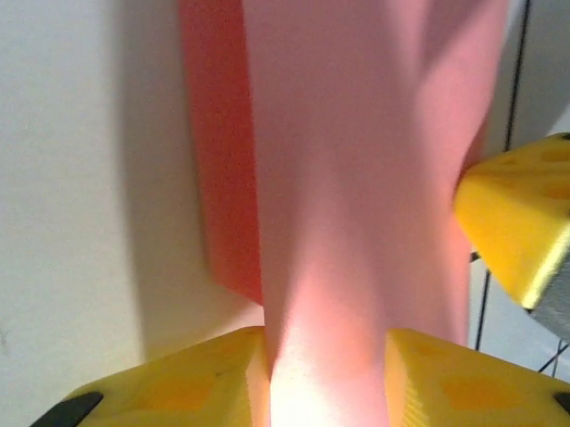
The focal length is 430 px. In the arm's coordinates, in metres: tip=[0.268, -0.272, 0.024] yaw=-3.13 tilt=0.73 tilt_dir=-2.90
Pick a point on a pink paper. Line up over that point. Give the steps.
Pink paper: at (375, 25)
Going straight down, the gripper lands at: (300, 330)
Error right in the picture ≈ 0.027 m
Error up in the picture ≈ 0.067 m
Picture right, in the arm's axes = (cos(yaw), sin(yaw)) = (cos(-3.13), sin(-3.13)) = (-1.000, -0.012)
Picture up, in the arm's axes = (-sin(yaw), cos(yaw)) = (0.012, -1.000)
Move = error right · picture right + error up · picture up = 0.027 · (-1.000, -0.012) + 0.067 · (0.012, -1.000) = (-0.026, -0.067) m
Goal = tip + move = (0.268, -0.272) + (-0.026, -0.067) = (0.242, -0.339) m
Length of the move = √((-0.026)² + (-0.067)²) = 0.072 m
Lined up already (within 0.02 m)? 0.072 ≥ 0.02, so no
